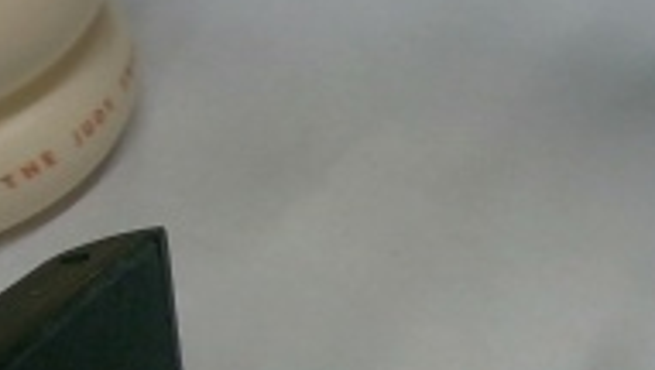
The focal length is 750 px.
**depth of point [594, 303]
A: 8.2 centimeters
B: 17.4 centimeters
C: 3.9 centimeters**
B

**What is the true 3D distance from point [66, 169] to point [392, 5]?
A: 12.4 centimeters
B: 5.9 centimeters
C: 4.1 centimeters
D: 8.6 centimeters**
A

**How much larger is the depth of point [392, 5] than that of point [66, 169]?
A: 15.4 centimeters
B: 7.7 centimeters
C: 31.0 centimeters**
B

